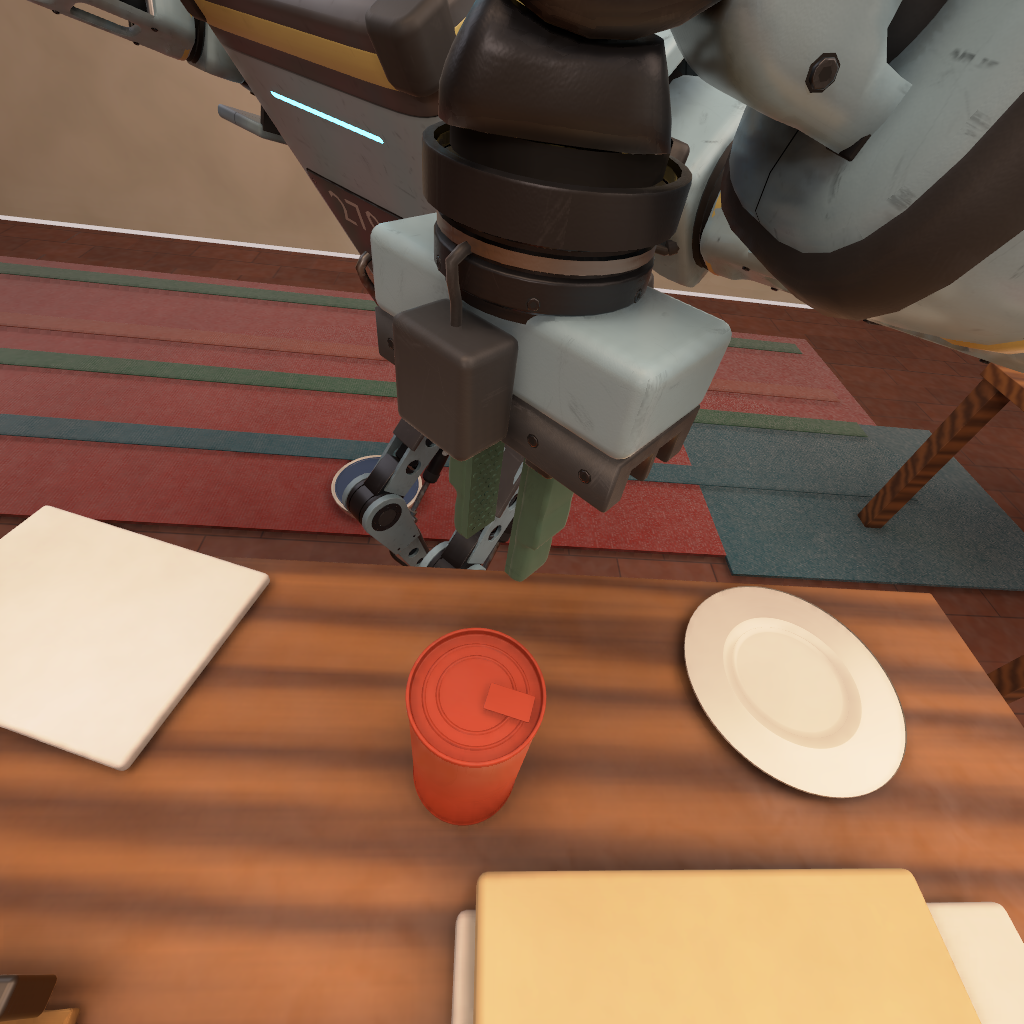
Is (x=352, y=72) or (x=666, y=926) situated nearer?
(x=666, y=926)

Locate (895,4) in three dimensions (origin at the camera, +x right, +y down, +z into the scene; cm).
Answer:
(6.8, -9.1, 8.9)

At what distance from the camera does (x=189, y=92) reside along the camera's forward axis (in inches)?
89.58

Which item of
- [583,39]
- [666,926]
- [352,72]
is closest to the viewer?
[583,39]

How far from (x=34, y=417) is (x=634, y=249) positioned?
2185mm

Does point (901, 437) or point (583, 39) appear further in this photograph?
point (901, 437)

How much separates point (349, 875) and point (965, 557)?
7.029 ft

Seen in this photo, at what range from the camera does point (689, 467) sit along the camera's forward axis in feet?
6.004

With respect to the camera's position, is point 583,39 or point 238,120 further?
point 238,120

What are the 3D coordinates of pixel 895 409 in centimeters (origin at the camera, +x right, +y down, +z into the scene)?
(179.5, -48.0, 233.7)

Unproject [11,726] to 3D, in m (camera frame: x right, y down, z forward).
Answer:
(-0.325, 0.139, 0.324)

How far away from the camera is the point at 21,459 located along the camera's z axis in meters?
1.501

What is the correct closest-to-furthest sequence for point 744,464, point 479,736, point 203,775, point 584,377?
point 584,377
point 479,736
point 203,775
point 744,464

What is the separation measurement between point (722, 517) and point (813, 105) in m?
1.713

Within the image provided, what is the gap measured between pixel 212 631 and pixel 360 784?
16.4 cm

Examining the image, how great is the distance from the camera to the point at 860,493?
184.3 cm

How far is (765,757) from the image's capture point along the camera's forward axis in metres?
0.370

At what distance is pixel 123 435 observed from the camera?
1.607 metres

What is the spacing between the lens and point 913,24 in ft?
0.321

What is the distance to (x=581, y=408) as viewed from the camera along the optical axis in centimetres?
13.4

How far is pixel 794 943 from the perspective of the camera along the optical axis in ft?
0.876

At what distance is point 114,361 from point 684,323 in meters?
2.358

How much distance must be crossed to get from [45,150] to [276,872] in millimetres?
3592
